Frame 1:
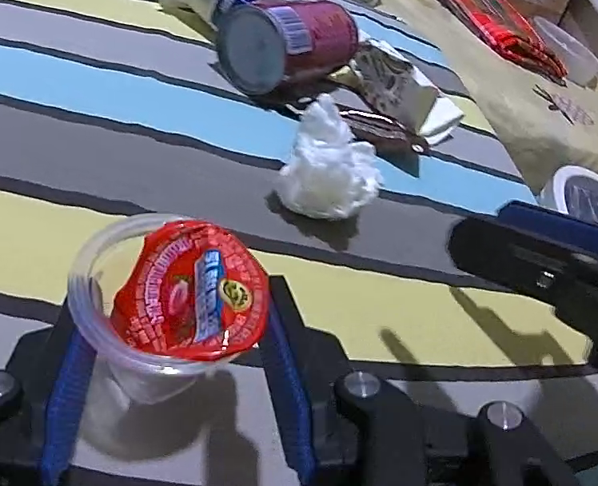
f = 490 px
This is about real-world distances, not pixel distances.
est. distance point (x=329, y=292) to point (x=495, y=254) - 2.8 inches
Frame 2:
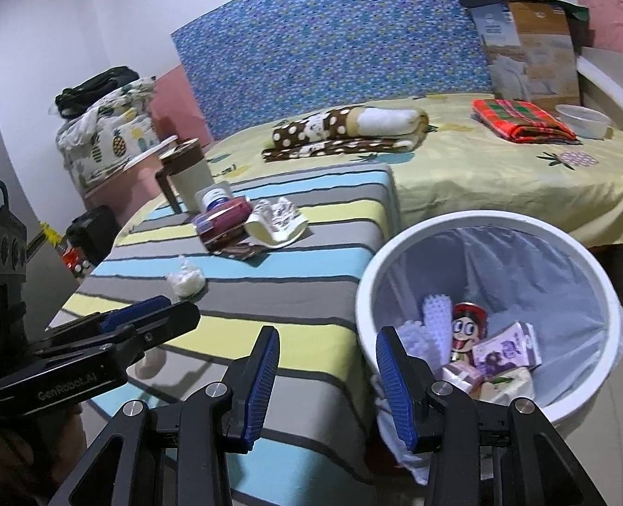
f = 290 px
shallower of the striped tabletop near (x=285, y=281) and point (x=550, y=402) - point (x=550, y=402)
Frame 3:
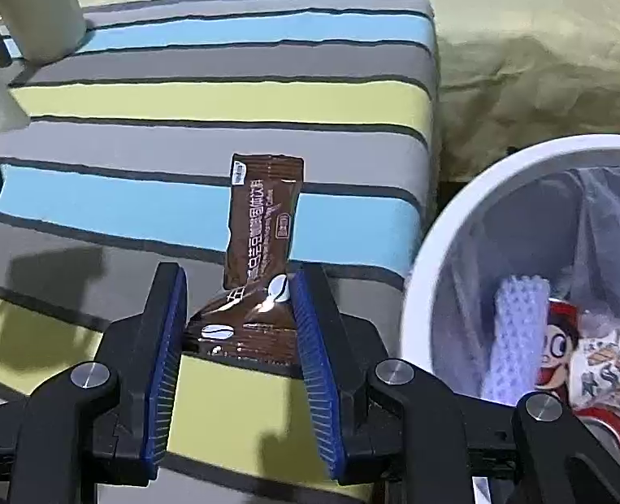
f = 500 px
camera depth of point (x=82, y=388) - 2.9 inches
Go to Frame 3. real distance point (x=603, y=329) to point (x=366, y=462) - 11.7 inches
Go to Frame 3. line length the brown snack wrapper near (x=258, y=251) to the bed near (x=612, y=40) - 21.0 inches
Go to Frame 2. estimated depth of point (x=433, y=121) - 34.7 inches
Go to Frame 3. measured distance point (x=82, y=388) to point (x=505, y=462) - 2.7 inches
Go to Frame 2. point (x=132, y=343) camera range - 4.8 inches
